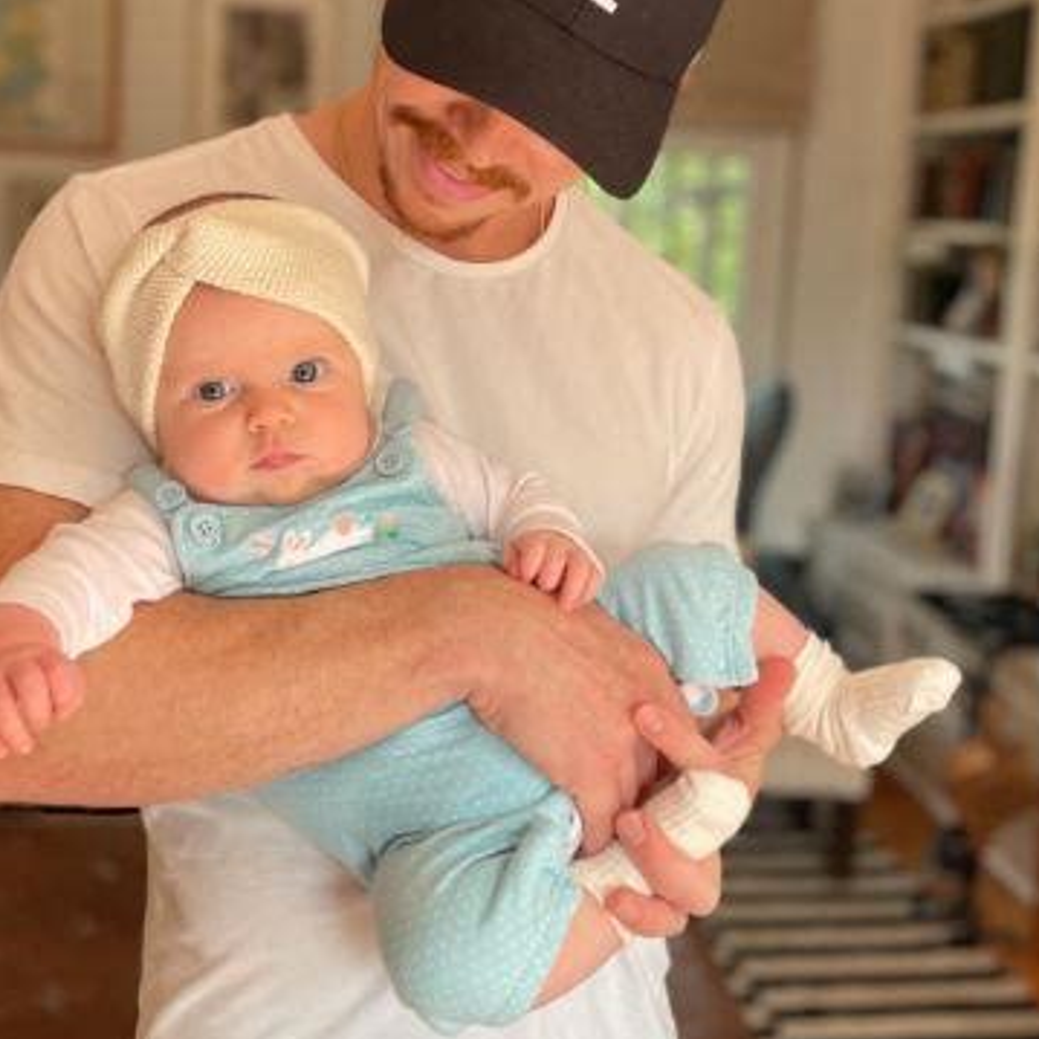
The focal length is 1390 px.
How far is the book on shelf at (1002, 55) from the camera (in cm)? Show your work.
Edge pixels: (1005, 12), (998, 102)
Actual size ≈ 26.1 cm
Apparent size = sqrt((1005 - 998)^2 + (102 - 12)^2) = 90 px
Distance = focal length * actual size / apparent size = 1390 * 26.1 / 90 = 403.1 cm
